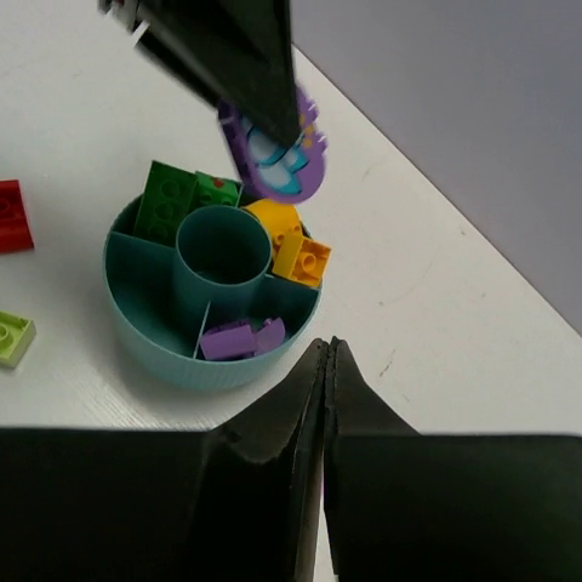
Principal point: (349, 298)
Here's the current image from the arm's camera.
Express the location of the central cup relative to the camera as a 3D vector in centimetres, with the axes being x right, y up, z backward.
(-9.3, 3.9, -35.1)
